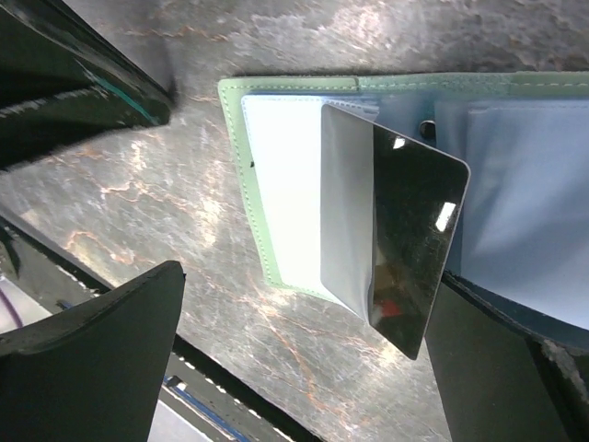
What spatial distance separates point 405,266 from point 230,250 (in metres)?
0.116

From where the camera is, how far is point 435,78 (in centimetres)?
11.5

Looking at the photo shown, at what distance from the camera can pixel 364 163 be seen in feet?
0.403

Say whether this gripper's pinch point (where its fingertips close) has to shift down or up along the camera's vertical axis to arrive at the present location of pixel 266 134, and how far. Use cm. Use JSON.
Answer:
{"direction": "up", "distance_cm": 5.1}

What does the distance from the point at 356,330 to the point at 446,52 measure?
133 mm

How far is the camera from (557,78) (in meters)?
0.101

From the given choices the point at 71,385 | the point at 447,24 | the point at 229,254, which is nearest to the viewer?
the point at 71,385

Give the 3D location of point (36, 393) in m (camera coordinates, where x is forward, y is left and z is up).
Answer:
(0.068, 0.044, -0.030)

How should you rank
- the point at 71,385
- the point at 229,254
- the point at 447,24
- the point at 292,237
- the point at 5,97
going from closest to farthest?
1. the point at 71,385
2. the point at 447,24
3. the point at 5,97
4. the point at 292,237
5. the point at 229,254

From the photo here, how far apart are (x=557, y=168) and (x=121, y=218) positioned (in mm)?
242

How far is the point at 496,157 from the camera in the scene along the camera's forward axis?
11.1 centimetres

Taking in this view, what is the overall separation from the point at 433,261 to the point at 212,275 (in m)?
0.155

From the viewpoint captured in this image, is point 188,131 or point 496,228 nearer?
point 496,228

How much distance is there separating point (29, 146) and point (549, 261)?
177 mm

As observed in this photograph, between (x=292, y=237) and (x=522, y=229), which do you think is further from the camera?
(x=292, y=237)

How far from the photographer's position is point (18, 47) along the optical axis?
0.121 metres

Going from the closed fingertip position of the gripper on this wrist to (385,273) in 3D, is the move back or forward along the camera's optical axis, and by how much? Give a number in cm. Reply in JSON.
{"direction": "back", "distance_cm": 1.9}

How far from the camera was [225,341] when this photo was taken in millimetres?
276

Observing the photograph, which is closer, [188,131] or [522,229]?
[522,229]

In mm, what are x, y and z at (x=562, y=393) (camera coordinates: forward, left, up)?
(65, -45, -29)

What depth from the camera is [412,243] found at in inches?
4.64

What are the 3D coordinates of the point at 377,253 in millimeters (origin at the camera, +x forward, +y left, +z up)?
(130, -27, -11)

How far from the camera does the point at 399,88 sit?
0.122 m

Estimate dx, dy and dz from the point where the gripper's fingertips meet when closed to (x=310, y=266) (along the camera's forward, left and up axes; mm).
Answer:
(31, -6, -3)

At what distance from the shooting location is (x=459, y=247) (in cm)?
12.7

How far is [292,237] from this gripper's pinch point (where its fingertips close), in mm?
29
